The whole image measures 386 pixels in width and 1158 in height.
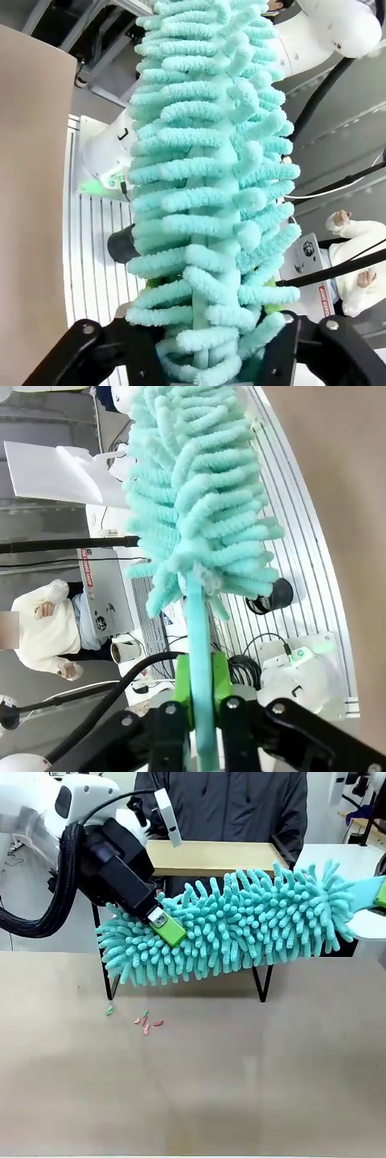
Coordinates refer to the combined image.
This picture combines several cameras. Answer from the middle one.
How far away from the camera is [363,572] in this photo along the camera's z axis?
489 millimetres

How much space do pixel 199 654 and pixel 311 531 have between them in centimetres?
56.5

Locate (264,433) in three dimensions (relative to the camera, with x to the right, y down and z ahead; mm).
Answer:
(183, -369, 669)

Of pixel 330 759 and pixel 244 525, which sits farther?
pixel 244 525

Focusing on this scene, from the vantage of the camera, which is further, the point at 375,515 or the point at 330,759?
the point at 375,515

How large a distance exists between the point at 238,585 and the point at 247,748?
0.244ft

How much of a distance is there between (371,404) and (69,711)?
8.259 ft

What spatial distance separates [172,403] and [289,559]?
0.566m

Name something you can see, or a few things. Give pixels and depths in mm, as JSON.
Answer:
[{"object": "handle", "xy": [199, 651], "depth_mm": 123}]

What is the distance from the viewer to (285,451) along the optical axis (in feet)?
2.072

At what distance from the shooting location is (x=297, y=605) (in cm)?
63.4

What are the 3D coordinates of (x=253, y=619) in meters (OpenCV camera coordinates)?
(0.155, 0.103, 0.733)

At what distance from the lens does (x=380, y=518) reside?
44.5cm

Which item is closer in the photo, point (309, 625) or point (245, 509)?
point (245, 509)

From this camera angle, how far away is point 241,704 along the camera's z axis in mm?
102

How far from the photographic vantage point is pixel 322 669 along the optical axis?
21.85 inches

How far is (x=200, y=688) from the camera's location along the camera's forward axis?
0.118 m

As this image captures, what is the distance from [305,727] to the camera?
82mm
